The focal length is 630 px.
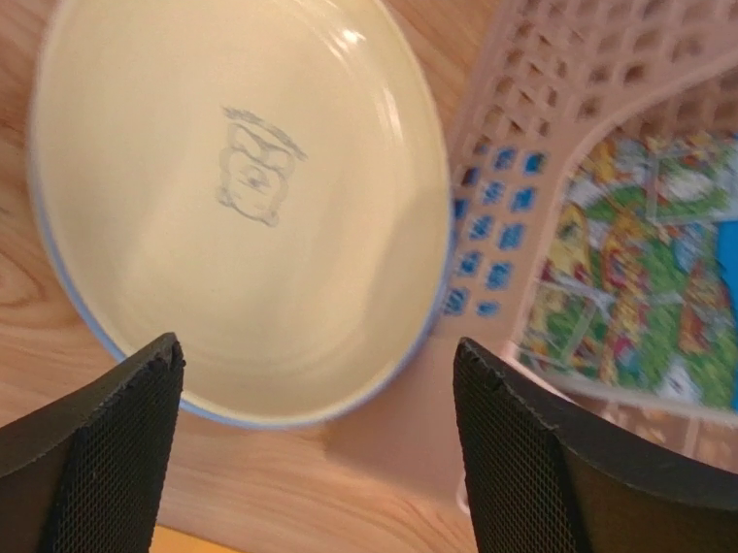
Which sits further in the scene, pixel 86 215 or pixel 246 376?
pixel 246 376

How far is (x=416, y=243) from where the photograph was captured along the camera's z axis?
317 mm

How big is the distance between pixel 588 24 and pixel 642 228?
114 mm

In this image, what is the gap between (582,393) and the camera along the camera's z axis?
0.973ft

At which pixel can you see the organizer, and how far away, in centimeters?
(623, 33), 31.1 centimeters

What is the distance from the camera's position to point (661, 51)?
11.31 inches

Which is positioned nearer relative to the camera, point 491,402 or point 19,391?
point 491,402

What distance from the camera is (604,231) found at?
1.023ft

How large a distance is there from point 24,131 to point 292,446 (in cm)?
18.0

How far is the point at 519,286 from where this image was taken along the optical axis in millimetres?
277

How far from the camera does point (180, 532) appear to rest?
0.262 meters

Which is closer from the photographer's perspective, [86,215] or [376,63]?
[86,215]

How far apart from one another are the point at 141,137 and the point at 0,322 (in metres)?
0.087

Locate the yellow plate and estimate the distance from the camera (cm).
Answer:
(244, 163), 27.5 cm

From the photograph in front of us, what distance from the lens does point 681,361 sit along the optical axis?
26.7 cm

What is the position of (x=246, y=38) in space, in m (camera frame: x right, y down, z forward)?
(-0.054, -0.103, 0.269)

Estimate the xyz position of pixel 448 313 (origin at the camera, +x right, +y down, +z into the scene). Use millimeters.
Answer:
(36, 17, 301)

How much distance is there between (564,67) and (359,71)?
0.364 ft

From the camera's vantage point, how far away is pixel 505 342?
0.872ft
